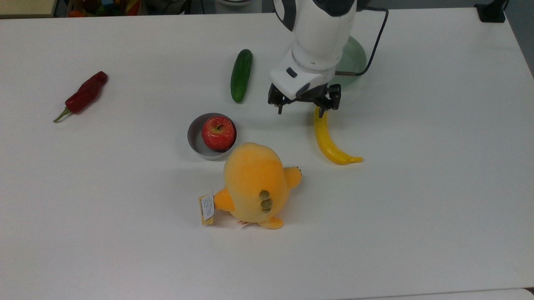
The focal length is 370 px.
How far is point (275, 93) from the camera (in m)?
0.76
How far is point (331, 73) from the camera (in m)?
0.66
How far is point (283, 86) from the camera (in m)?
0.64
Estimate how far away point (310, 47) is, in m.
0.59
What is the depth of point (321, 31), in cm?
54.9
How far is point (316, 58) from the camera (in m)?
0.61
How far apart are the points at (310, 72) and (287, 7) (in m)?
0.11
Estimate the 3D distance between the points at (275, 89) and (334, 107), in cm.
13.8
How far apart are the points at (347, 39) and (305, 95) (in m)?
0.16
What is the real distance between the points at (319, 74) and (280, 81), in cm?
6.8
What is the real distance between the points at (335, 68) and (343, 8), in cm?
13.5
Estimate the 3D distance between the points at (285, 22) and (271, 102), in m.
0.21
